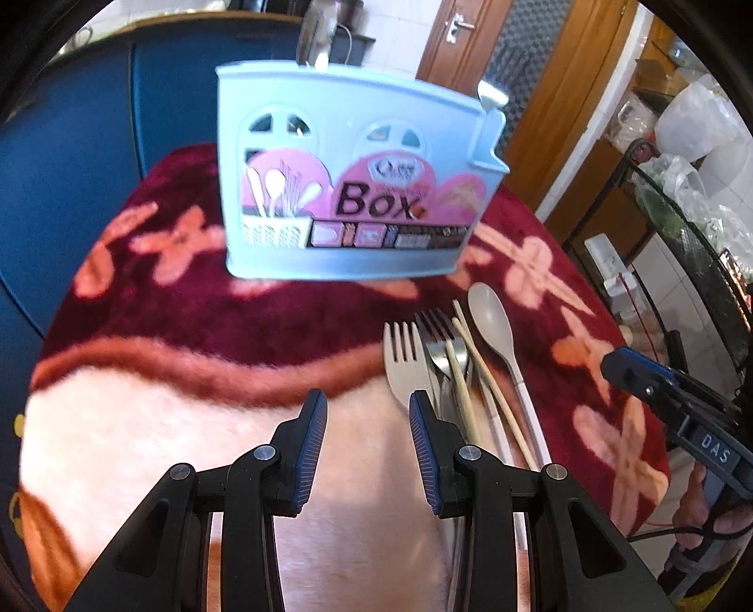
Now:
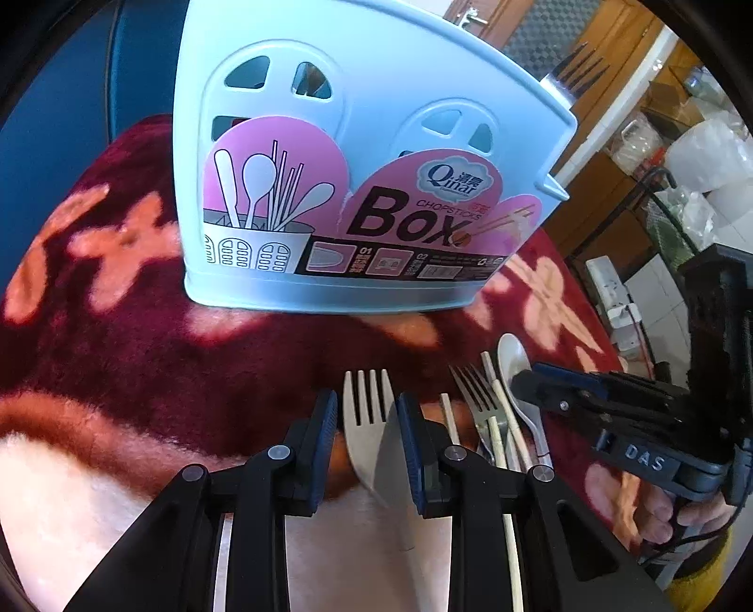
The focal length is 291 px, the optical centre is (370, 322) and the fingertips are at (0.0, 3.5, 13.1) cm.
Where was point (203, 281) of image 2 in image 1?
[242, 258]
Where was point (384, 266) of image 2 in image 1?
[367, 238]
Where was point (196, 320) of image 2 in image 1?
[238, 286]
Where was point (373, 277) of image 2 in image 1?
[361, 248]
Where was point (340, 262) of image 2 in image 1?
[335, 237]
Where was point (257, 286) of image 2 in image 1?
[279, 259]
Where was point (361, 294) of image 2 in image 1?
[355, 263]
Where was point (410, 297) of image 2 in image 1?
[395, 265]
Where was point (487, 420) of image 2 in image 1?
[445, 348]
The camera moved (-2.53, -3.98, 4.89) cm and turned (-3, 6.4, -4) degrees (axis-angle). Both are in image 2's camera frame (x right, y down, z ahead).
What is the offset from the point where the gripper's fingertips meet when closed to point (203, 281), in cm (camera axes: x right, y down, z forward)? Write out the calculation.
In image 1: (242, 258)
Lens distortion: too large to triangulate
Estimated depth ~ 12.0 cm
Right of the camera ~ -7.9 cm
Down from the camera ~ -1.9 cm
From the fingertips = (right, down, depth) - fingertips = (-7.9, -1.9, 12.0) - (0.0, 3.5, 13.1) = (-7.9, -5.4, -1.1) cm
If I closed now, would that point be between the fingertips? no
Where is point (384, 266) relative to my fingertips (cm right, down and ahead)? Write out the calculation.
In image 1: (367, 238)
Lens distortion: small
Without the rotation = (367, 238) rotated by (3, -6.4, 4) degrees = (341, 219)
Disparity in y = 219 - 266 = -47 px
Pixels from centre = 219 - 322 = -103 px
Depth = (focal length * move down - pixels from centre * move ahead) / disparity = (291 * (-3.98) - (-103) * 4.89) / (-47) = (-1158.18 - (-503.67)) / (-47) = -654.51 / (-47) = 13.9 cm
Right of the camera = (x - centre x) * depth / focal length = (384 - 370) * 13.9 / 291 = 0.7 cm
Down from the camera = (y - centre y) * depth / focal length = (266 - 322) * 13.9 / 291 = -2.7 cm
From the fingertips = (right, down, depth) - fingertips = (0.7, -2.7, 13.9) - (0.0, 3.5, 13.1) = (0.7, -6.2, 0.8) cm
If I closed now, would that point be between the fingertips? no
